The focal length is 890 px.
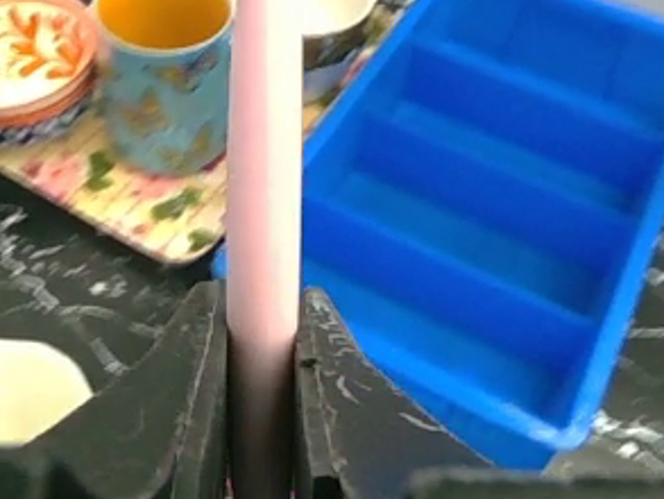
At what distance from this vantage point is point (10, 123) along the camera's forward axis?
0.53 meters

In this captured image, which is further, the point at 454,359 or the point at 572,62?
the point at 572,62

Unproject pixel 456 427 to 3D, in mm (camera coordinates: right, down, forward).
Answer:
(61, 87, 447)

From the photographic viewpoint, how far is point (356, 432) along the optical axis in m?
0.09

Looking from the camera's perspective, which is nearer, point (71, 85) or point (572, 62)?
point (71, 85)

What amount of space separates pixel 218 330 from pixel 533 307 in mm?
396

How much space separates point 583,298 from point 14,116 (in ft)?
1.22

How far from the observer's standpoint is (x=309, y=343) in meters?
0.12

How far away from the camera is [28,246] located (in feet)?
1.81

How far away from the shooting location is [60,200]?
0.56 meters

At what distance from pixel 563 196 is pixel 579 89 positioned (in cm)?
17.8

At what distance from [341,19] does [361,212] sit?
138 mm

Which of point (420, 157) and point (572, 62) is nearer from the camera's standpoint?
point (420, 157)

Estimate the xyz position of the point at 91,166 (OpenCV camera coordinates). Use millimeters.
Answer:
(-164, -57, 591)

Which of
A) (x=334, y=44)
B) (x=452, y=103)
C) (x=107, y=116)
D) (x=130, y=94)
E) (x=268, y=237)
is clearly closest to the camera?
(x=268, y=237)

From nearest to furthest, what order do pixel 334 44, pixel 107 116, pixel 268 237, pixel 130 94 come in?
pixel 268 237 → pixel 130 94 → pixel 107 116 → pixel 334 44

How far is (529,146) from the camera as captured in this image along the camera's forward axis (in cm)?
63.6

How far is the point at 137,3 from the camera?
548 millimetres

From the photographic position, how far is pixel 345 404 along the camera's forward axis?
0.308ft

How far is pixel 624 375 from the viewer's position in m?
0.54

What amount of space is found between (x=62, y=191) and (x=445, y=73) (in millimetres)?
278

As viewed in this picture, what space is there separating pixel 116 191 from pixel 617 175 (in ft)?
1.11

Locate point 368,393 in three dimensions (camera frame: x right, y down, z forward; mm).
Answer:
(4, 16, 98)
